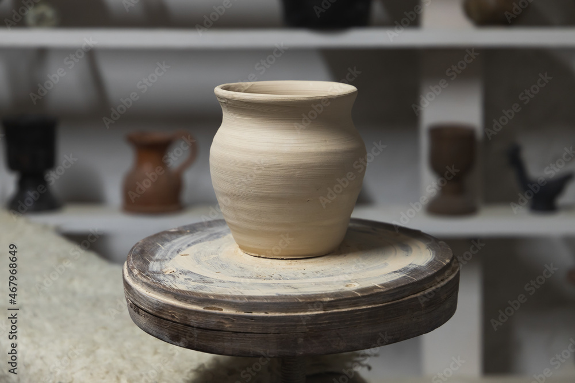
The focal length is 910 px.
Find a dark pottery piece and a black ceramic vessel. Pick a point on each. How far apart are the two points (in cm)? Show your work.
Dark pottery piece: pixel (457, 159), depth ~ 135.1 cm
Black ceramic vessel: pixel (537, 187), depth ~ 140.7 cm
Difference across the image ~ 14.0 cm
Depth difference = 140.7 - 135.1 = 5.6 cm
Distance = sqrt(difference across the image**2 + depth difference**2) = sqrt(14.0**2 + 5.6**2) = 15.1 cm
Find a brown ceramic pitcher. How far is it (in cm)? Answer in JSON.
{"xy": [157, 171], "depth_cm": 143.2}
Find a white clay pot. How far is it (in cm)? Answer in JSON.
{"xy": [287, 165], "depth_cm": 90.7}
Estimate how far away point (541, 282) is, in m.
1.536
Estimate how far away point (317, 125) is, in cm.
91.9
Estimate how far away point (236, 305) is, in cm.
84.7
